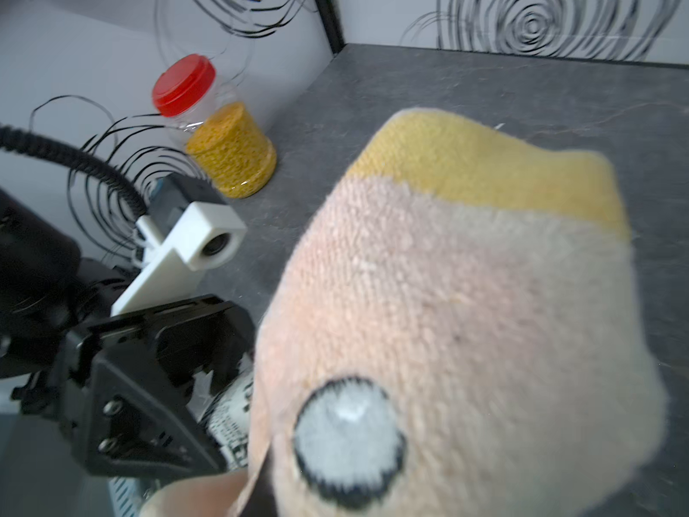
> Point (306, 409) and point (250, 36): how much farther off is the second one? Answer in inches. Format: JSON
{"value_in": 21.1}
> Compute the depth of point (460, 90) in camera coordinates. Answer in inches. Format: JSON
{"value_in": 19.3}
> For this image, determine the depth of point (383, 107). Answer in inches. Format: JSON
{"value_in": 21.2}
